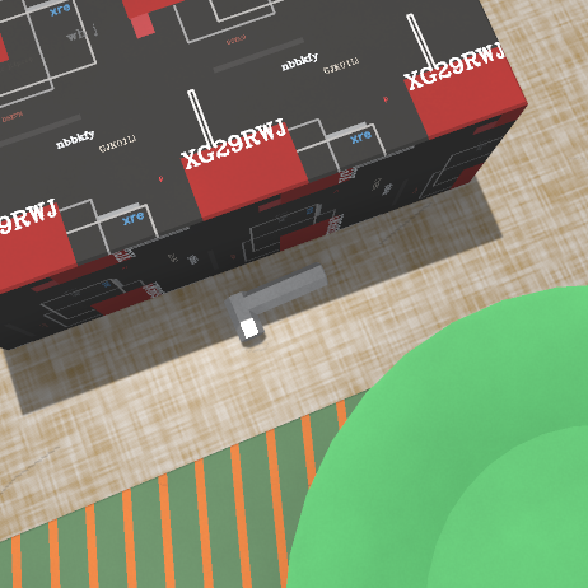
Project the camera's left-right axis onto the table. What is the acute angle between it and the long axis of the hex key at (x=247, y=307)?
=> 24 deg
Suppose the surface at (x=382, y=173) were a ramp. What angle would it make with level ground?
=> 90 deg
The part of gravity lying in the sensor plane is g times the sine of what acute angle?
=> 11 deg
